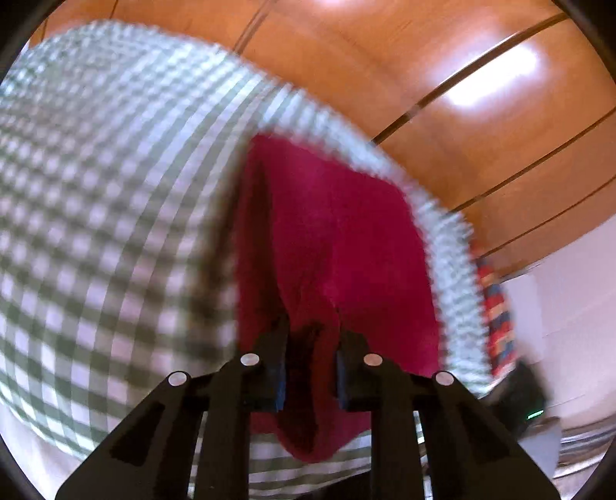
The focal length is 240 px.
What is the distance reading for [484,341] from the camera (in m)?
0.509

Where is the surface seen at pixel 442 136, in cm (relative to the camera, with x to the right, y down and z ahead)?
(34.1, -30.5, 47.0)

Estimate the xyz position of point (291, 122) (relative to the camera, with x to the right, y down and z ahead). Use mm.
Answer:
(-25, -210, 326)

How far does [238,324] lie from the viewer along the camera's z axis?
0.166 meters

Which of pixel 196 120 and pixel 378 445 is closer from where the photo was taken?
pixel 378 445

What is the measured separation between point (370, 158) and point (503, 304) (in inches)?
25.57

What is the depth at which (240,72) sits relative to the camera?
12.14 inches

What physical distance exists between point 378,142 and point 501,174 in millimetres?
419

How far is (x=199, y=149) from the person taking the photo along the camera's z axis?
0.706 feet

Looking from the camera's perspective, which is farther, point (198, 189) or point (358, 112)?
point (358, 112)

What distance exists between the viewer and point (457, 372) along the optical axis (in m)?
0.360

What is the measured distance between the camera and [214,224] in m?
0.179

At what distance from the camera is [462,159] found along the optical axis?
1.678ft

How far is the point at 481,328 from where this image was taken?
1.682ft

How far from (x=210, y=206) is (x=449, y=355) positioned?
0.449 meters

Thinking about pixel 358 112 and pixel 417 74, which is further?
pixel 358 112

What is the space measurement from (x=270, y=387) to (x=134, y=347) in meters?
0.114

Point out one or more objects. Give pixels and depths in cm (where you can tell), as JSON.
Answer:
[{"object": "bedspread", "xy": [108, 200], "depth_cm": 14.1}, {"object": "cloth", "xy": [331, 239]}, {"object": "glossy wardrobe doors", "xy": [481, 96]}]
